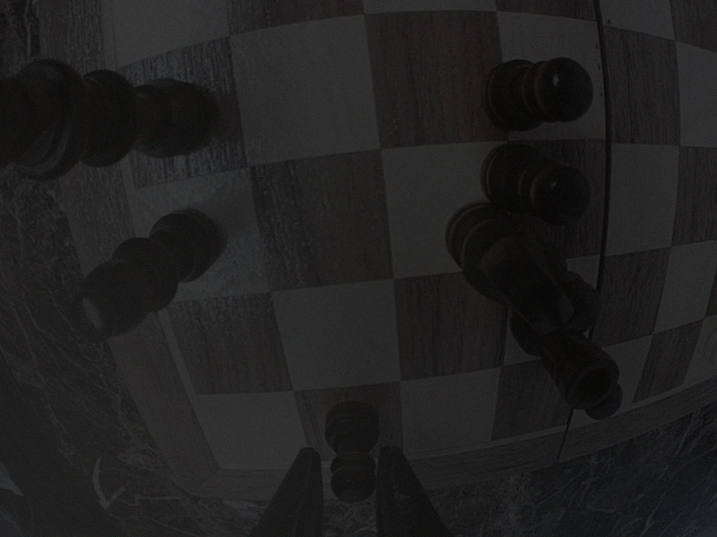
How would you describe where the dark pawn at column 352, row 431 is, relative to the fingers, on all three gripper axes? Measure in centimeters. right by 0.1; up by 0.6; forward by 0.7
